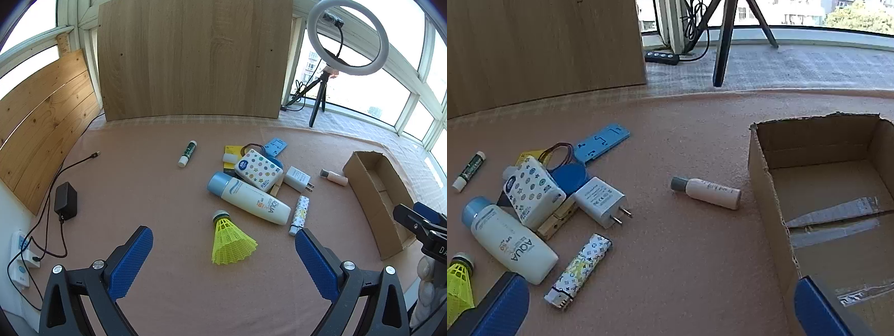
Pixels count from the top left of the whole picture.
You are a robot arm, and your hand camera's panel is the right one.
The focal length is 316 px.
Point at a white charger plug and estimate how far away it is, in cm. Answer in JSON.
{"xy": [599, 200], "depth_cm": 31.1}
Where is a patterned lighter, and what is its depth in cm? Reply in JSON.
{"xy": [578, 272], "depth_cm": 27.3}
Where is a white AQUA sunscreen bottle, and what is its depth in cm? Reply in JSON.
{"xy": [510, 238], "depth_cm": 28.6}
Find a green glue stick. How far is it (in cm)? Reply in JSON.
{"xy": [469, 170], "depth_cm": 39.0}
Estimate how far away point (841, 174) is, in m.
0.314
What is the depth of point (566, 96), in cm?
50.7
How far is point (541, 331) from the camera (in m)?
0.246
